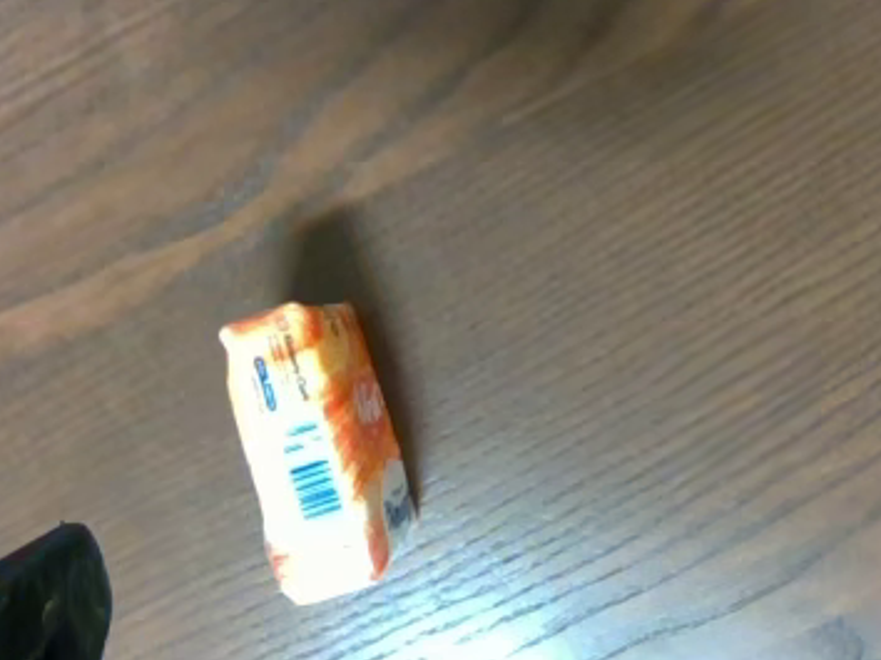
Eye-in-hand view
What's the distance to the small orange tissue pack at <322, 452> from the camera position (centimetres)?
About 20.5cm

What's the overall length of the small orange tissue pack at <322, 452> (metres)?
About 0.075m

